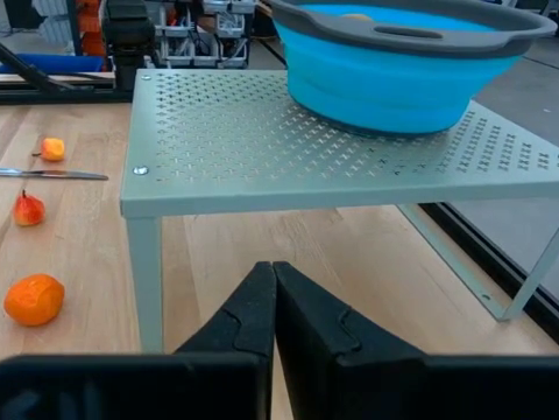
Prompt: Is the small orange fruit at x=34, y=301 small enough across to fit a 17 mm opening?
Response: No

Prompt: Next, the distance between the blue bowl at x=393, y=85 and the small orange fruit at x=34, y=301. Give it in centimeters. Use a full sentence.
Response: The distance separating the blue bowl at x=393, y=85 and the small orange fruit at x=34, y=301 is roughly 30.0 cm.

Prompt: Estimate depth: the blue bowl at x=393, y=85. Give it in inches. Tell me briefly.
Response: The blue bowl at x=393, y=85 sits 9.0 in from the camera.

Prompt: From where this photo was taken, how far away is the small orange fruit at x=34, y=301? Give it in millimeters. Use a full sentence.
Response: The estimated depth of the small orange fruit at x=34, y=301 from the camera is 294 mm.

